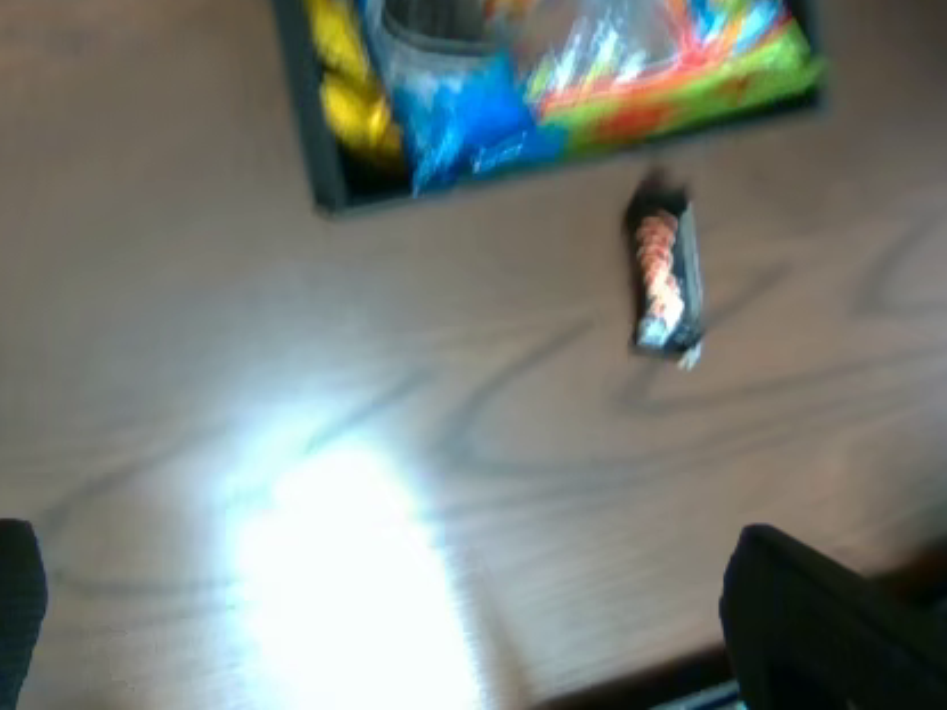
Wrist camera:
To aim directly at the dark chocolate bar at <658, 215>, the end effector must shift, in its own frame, down.
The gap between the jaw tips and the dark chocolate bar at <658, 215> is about 0.291 m.
